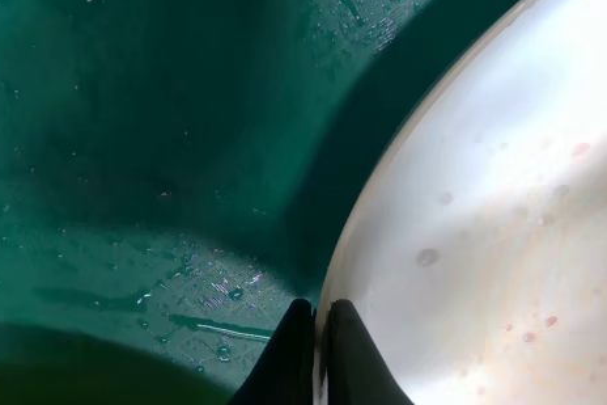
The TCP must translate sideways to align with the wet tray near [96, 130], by 4 centimeters left.
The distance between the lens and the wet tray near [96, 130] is 8 centimeters.
